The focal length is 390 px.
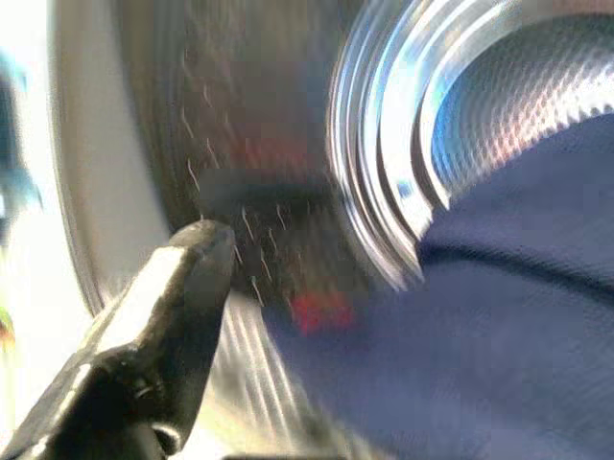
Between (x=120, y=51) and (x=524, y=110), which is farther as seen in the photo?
(x=524, y=110)

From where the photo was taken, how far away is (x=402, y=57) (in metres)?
0.580

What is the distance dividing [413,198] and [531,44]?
0.832ft

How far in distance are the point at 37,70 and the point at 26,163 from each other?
0.197 feet

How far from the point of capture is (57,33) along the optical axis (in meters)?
0.249

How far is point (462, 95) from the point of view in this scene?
570 mm

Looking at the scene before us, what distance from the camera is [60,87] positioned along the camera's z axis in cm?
25.5

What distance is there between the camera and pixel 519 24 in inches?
20.05

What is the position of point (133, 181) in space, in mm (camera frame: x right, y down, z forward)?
(-139, -36, 309)

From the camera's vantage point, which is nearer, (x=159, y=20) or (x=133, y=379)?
(x=133, y=379)

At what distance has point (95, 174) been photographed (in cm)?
27.8

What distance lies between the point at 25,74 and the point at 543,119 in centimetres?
55.6

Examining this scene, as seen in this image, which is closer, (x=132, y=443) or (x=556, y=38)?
(x=132, y=443)

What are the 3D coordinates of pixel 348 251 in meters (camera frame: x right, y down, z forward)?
(0.060, 0.037, 0.562)

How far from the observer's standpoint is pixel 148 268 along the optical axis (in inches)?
2.75

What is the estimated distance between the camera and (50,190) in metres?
0.252

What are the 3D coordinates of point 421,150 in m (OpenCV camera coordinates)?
(0.179, -0.118, 0.603)

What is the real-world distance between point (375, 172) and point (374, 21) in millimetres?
216

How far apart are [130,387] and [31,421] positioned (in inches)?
0.64

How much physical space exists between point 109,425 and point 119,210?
0.253 m

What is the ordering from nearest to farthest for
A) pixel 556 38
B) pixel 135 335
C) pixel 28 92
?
pixel 135 335, pixel 28 92, pixel 556 38

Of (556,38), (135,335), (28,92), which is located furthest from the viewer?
(556,38)

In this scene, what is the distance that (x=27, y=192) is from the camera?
253 mm
